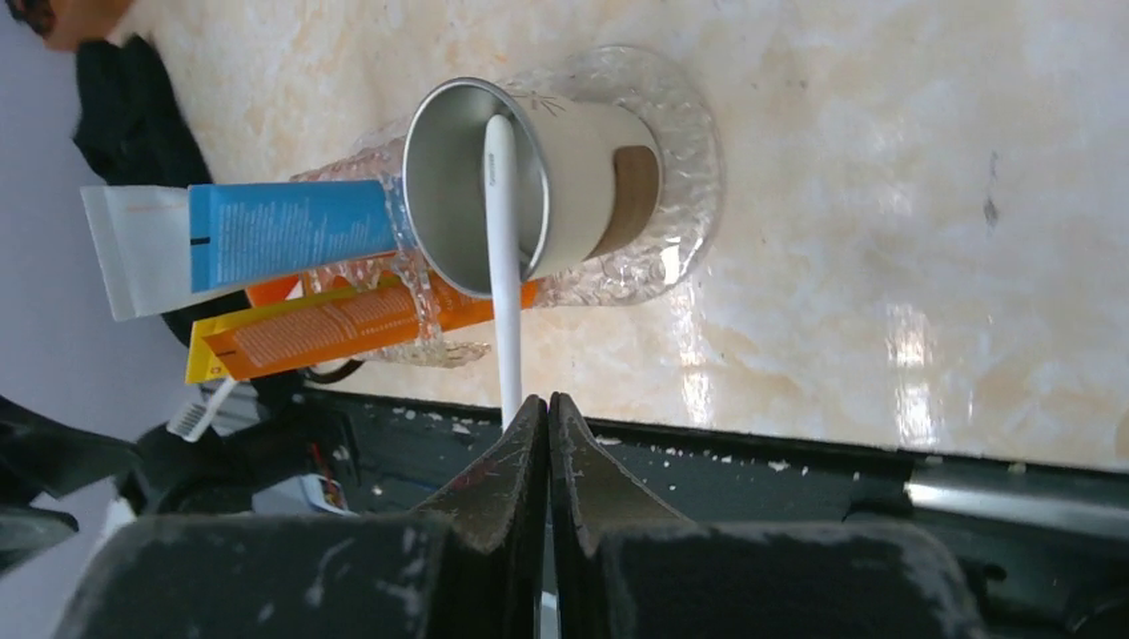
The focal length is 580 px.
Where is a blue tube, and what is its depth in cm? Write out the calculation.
Location: (268, 229)
Edge pixels: (191, 239), (392, 230)
Span in pixels = √((392 − 191)² + (239 − 230)²) = 201 px
Actual span ≈ 7.4 cm
Distance = focal length × actual span / span in pixels = 580 × 7.4 / 201 = 21.4 cm
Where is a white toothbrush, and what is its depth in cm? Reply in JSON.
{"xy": [499, 156], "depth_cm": 22.0}
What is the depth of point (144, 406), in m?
0.732
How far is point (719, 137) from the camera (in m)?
0.232
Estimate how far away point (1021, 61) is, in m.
0.168
